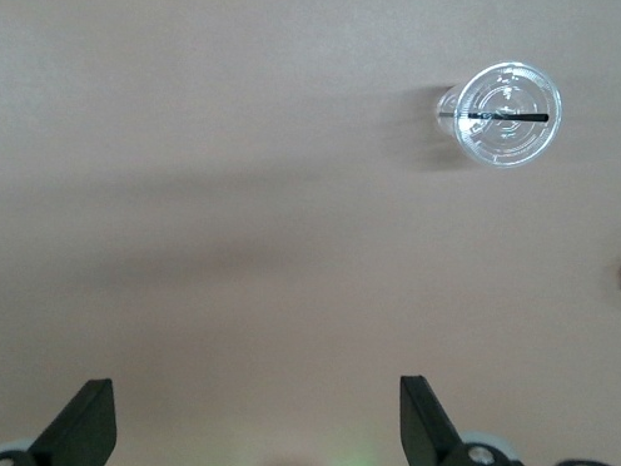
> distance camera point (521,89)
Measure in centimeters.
Approx. 43.8cm.
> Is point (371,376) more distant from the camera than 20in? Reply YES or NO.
YES.
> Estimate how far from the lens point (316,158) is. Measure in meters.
Approx. 0.597m.
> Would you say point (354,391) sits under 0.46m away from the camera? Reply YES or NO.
NO.
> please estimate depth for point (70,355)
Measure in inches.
Approx. 26.5in.
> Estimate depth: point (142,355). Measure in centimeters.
Approx. 67.3cm.
